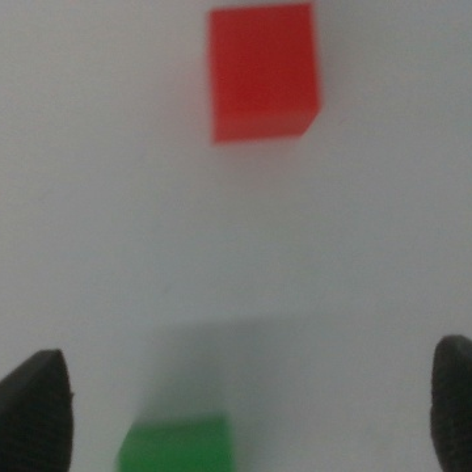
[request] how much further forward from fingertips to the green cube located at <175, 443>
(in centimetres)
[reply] Roughly 12.2 centimeters.
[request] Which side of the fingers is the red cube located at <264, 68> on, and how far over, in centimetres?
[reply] Approximately 0.8 centimeters right.
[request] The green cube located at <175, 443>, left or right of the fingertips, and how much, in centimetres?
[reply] Best guess: 3.4 centimeters left.
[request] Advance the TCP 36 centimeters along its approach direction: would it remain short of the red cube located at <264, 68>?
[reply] No
